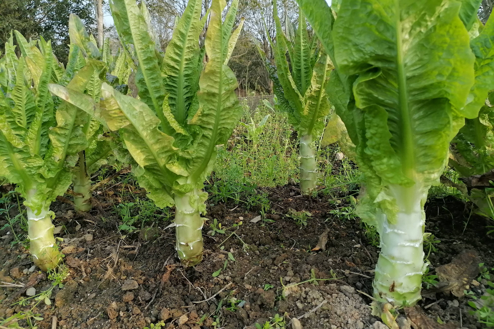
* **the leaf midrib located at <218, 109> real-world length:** 25 centimeters.
